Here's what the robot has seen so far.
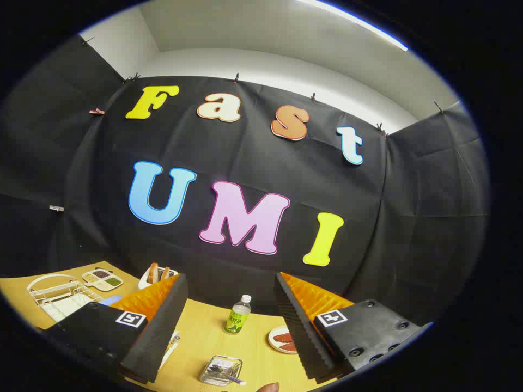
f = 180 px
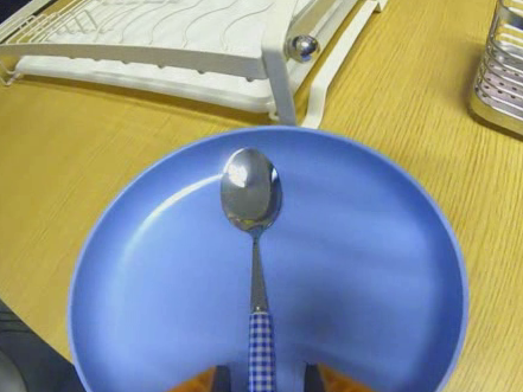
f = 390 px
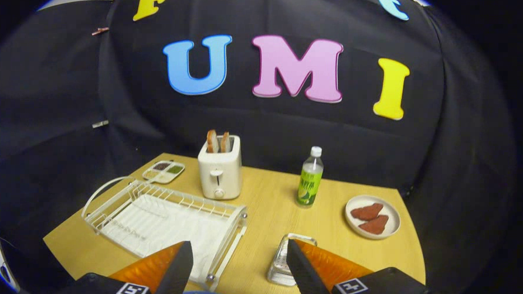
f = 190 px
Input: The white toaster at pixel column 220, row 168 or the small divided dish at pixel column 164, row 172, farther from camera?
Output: The small divided dish
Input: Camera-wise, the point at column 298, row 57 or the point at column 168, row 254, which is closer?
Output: The point at column 168, row 254
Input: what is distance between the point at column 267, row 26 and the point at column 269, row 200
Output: 0.714 m
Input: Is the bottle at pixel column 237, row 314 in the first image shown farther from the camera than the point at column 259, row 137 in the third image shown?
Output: No
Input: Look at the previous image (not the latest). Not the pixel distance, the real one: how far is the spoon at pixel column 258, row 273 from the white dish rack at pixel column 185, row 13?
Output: 0.339 m
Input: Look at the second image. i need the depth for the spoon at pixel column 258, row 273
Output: 0.197 m
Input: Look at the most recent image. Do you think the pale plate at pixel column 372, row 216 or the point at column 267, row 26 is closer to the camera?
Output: The pale plate at pixel column 372, row 216
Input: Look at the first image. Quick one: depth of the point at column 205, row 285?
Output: 0.671 m
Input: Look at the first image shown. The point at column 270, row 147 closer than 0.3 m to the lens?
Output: No
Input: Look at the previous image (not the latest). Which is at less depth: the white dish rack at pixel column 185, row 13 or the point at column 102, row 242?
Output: The point at column 102, row 242
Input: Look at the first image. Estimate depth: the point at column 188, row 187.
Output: 0.716 m
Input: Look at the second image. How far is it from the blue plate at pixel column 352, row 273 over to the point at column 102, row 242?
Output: 0.138 m
